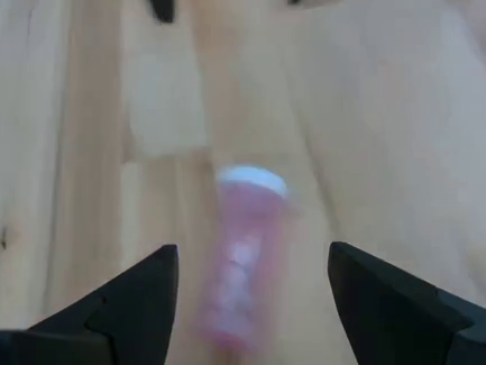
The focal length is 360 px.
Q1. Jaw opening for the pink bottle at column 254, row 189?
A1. approximately 24 mm

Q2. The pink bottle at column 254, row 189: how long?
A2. approximately 76 mm

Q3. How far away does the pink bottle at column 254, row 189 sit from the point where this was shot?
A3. approximately 159 mm

